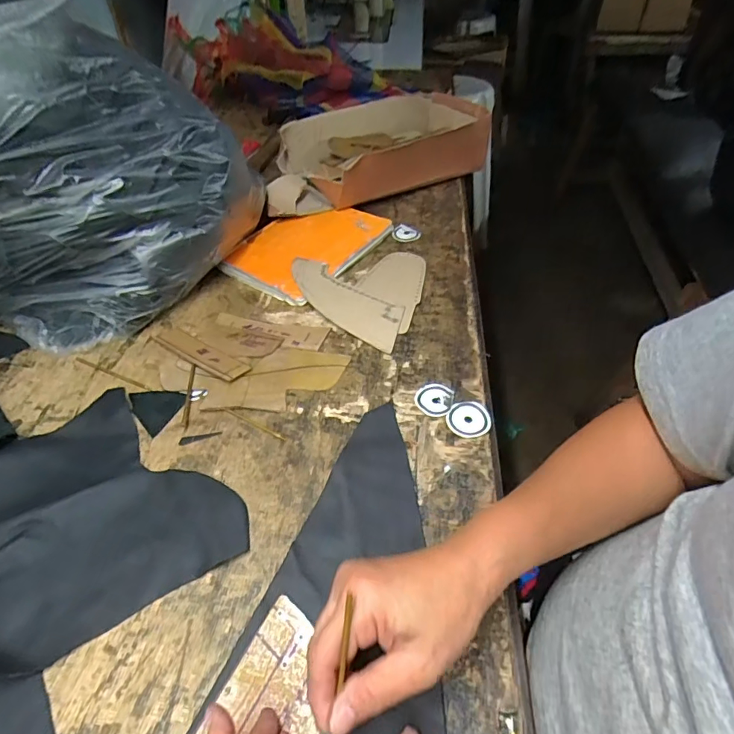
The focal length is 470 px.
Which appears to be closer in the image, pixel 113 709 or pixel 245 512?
pixel 113 709

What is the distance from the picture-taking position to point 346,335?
1.658ft

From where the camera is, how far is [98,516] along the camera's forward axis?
1.173 feet

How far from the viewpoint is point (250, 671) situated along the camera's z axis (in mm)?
291

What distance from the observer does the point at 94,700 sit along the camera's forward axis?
0.286m

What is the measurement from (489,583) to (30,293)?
0.505 m

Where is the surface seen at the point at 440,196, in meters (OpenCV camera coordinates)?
(0.113, -0.262, 0.720)

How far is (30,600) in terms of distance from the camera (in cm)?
32.0

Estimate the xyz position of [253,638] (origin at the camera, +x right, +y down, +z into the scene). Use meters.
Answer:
(-0.074, 0.176, 0.303)

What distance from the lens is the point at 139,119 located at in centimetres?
47.5

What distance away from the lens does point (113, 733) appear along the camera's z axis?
275mm

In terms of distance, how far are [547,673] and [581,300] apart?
167.3 cm

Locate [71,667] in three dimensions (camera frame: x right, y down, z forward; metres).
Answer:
(-0.189, 0.192, 0.299)

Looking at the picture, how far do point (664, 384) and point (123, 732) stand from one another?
0.390 metres

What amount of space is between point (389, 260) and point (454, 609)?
449 millimetres

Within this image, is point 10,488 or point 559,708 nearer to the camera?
point 559,708

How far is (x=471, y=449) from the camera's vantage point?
1.329 feet

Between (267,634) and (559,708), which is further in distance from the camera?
(267,634)

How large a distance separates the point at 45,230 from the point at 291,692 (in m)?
0.437

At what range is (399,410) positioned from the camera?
0.436m

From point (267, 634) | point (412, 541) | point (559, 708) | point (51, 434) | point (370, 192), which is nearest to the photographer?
point (559, 708)

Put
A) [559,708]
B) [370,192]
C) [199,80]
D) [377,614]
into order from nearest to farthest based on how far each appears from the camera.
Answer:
[377,614] < [559,708] < [370,192] < [199,80]

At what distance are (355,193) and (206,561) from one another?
50.0cm
